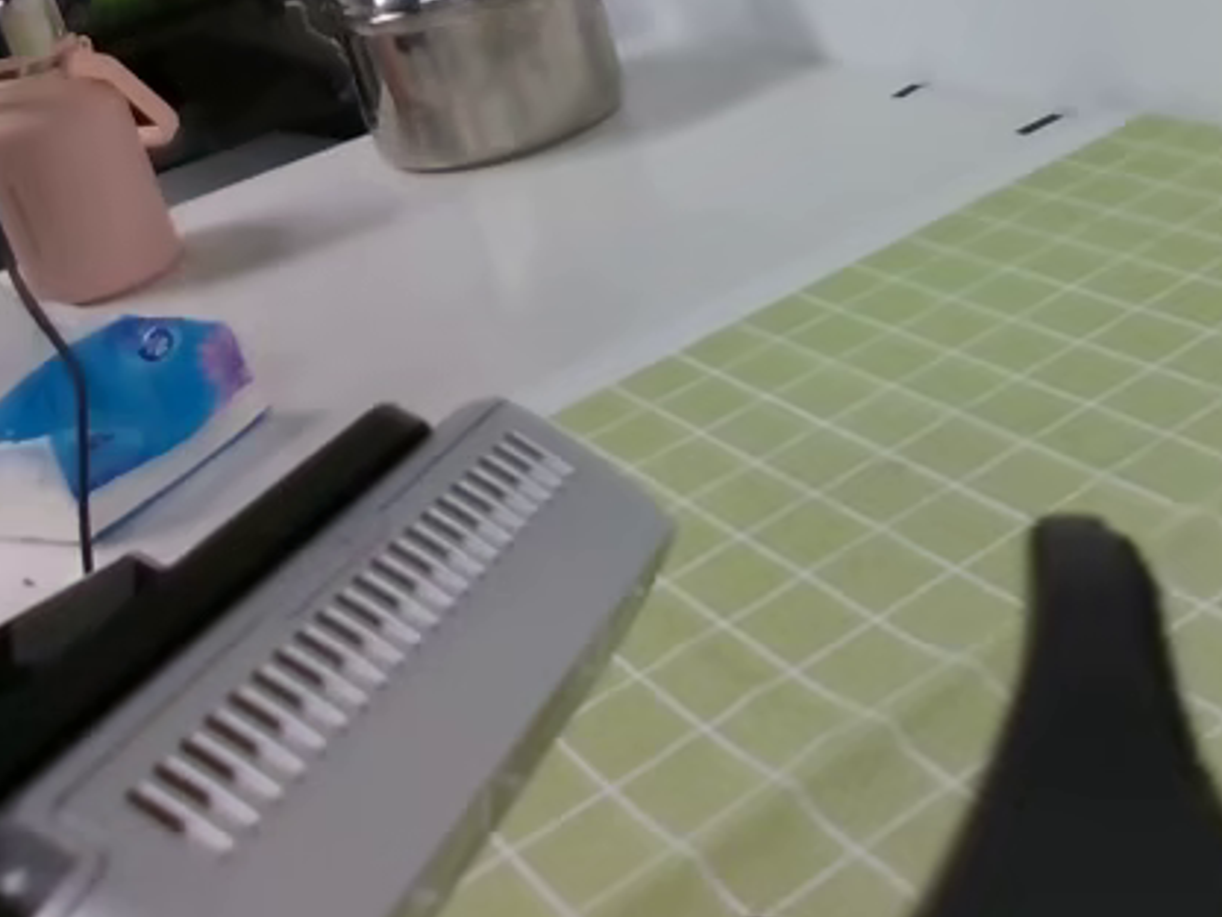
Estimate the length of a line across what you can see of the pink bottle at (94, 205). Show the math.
True span ≈ 16.9 cm
Endpoints: (51, 52), (120, 296)
Apparent span = √((120 − 51)² + (296 − 52)²) = 254 px
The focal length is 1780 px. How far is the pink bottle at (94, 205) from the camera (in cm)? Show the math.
Depth = focal length × true span ÷ apparent span = 1780 × 16.9 ÷ 254 = 118.4 cm
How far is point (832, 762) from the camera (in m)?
0.58
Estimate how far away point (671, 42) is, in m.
1.56
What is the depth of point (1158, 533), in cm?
67.3
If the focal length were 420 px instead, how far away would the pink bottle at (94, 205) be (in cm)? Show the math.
Depth = focal length × true span ÷ apparent span = 420 × 16.9 ÷ 254 = 27.9 cm
